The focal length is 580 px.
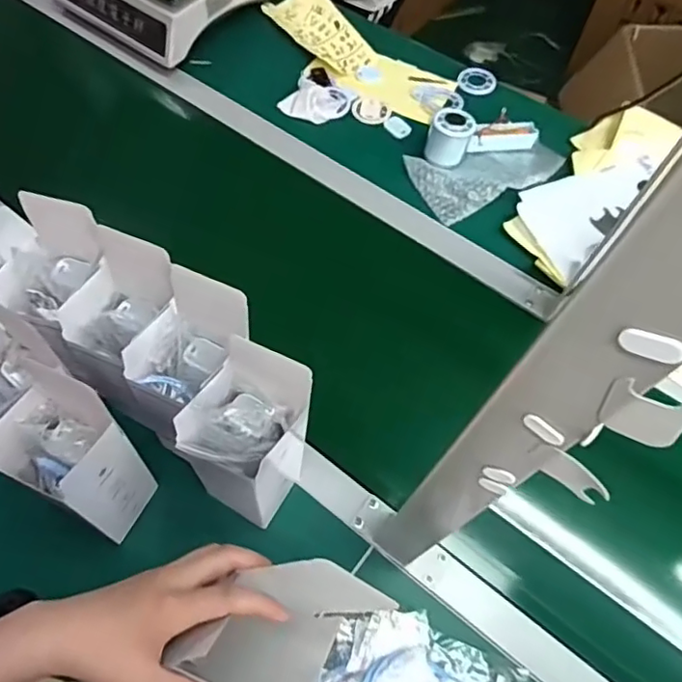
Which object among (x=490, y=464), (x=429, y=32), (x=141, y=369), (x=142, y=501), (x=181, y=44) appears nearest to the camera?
(x=490, y=464)

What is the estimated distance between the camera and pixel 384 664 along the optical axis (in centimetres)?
51.7

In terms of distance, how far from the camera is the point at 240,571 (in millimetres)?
372

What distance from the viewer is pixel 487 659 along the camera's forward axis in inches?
21.66

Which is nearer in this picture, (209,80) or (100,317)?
(100,317)

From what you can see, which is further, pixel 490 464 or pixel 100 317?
pixel 100 317

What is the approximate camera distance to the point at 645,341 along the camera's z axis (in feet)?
0.624

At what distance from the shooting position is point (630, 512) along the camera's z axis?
95.8 centimetres

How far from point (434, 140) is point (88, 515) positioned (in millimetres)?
652

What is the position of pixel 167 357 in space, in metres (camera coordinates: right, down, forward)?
(-0.154, 0.015, 0.499)

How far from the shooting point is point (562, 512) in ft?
3.481

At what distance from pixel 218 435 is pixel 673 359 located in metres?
0.360

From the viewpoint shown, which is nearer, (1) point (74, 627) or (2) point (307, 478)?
(1) point (74, 627)

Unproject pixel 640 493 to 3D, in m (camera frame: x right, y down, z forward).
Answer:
(0.447, 0.232, 0.942)

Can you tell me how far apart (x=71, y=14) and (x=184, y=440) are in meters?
0.867

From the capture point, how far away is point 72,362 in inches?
20.88

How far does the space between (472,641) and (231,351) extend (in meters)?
0.356

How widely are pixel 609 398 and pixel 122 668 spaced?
29.4 centimetres

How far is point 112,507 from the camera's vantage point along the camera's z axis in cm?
51.0

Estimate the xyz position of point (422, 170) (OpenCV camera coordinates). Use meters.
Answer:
(0.105, -0.231, 0.811)

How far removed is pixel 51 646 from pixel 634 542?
0.890 m

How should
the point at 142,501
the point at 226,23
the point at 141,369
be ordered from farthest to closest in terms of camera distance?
the point at 226,23 > the point at 142,501 > the point at 141,369

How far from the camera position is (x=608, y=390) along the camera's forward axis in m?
0.218
